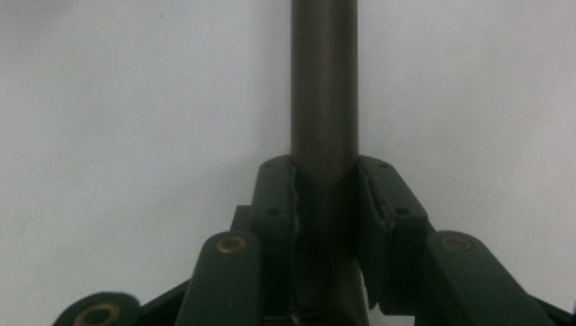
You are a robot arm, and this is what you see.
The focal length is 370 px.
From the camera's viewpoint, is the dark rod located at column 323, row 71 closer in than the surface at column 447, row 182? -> yes
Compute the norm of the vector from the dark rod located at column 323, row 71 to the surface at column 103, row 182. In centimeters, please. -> approximately 7.2 cm
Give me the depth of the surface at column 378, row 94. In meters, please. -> approximately 0.115 m
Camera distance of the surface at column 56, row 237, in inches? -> approximately 4.1 in
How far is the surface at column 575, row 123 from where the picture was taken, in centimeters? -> approximately 12.0 cm
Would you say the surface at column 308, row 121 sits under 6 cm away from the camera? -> no
